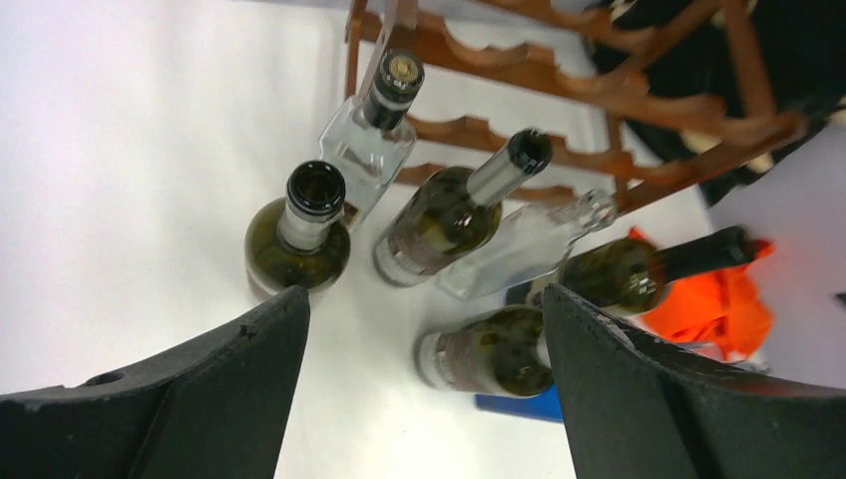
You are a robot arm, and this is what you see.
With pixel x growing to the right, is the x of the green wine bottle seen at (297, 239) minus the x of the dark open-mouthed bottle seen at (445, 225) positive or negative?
negative
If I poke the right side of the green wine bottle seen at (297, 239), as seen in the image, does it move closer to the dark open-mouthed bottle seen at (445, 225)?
no
